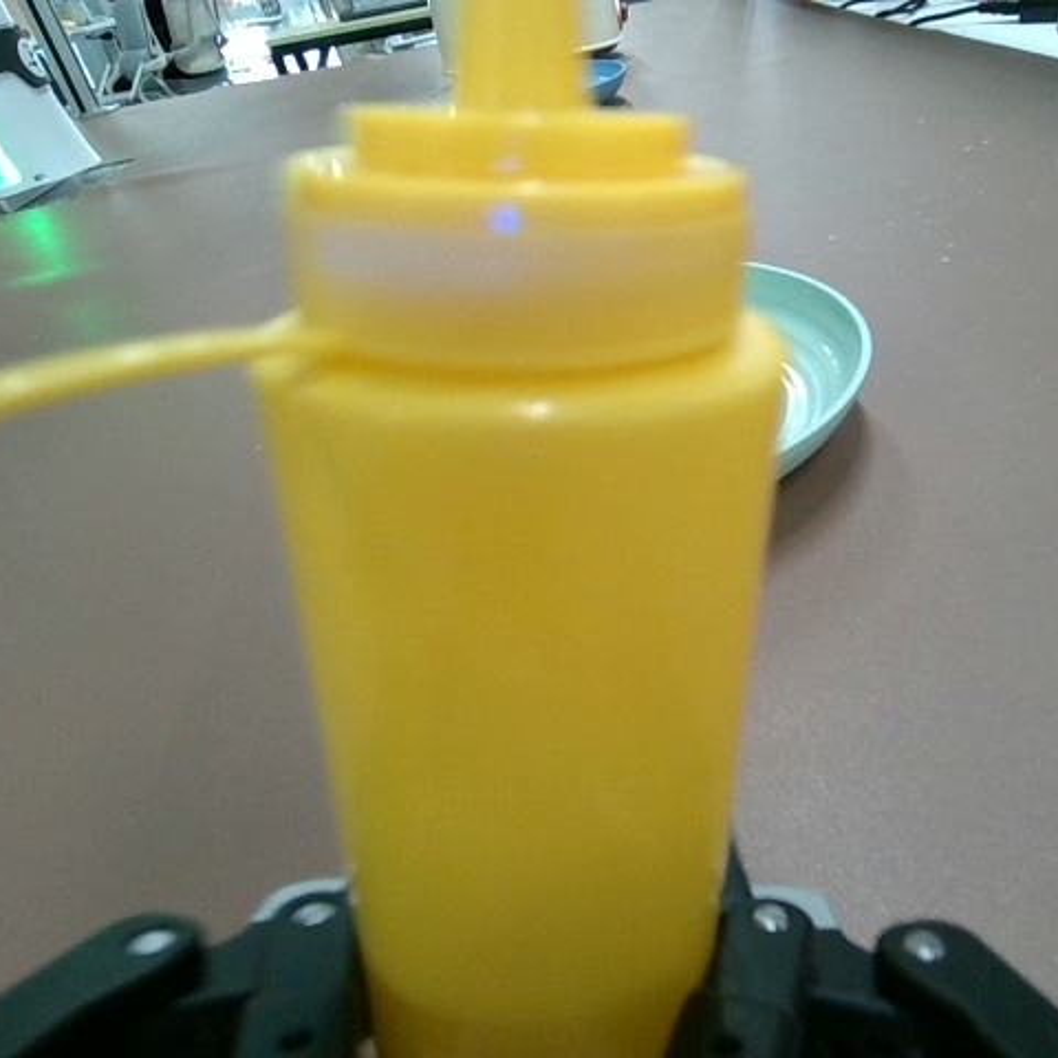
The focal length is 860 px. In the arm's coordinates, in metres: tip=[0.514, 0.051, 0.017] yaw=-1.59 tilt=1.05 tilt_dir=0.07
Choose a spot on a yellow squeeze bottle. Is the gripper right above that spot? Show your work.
Yellow squeeze bottle: pixel (521, 391)
Spot straight below the gripper: (566, 843)
Offset right in the picture ~ 0.021 m (measured parallel to the ground, though from here the point appears left of the landing spot)
Offset up in the picture ~ -0.034 m (measured parallel to the ground, though from here the point appears above the landing spot)
Picture right, in the arm's axes = (cos(yaw), sin(yaw)) = (cos(-1.59), sin(-1.59)) = (-0.019, -1.000)
Picture up, in the arm's axes = (-sin(yaw), cos(yaw)) = (1.000, -0.019)
Move = offset right * picture right + offset up * picture up = 0.021 * (-0.019, -1.000) + (-0.034) * (1.000, -0.019) = (-0.034, -0.020) m
New position = tip + move = (0.514, 0.051) + (-0.034, -0.020) = (0.480, 0.031) m
Length of the move = sqrt((-0.034)**2 + (-0.020)**2) = 0.039 m
Lined up (within 0.02 m)? 0.039 >= 0.02, so no
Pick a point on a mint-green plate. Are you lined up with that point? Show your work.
Mint-green plate: pixel (825, 331)
Spot straight below the gripper: (566, 843)
Offset right in the picture ~ 0.092 m
Offset up in the picture ~ 0.216 m
Picture right, in the arm's axes = (cos(yaw), sin(yaw)) = (cos(-1.59), sin(-1.59)) = (-0.019, -1.000)
Picture up, in the arm's axes = (-sin(yaw), cos(yaw)) = (1.000, -0.019)
Move = offset right * picture right + offset up * picture up = 0.092 * (-0.019, -1.000) + 0.216 * (1.000, -0.019) = (0.214, -0.096) m
New position = tip + move = (0.514, 0.051) + (0.214, -0.096) = (0.728, -0.045) m
Length of the move = sqrt(0.214**2 + (-0.096)**2) = 0.235 m
Lined up (within 0.02 m)? 0.235 >= 0.02, so no
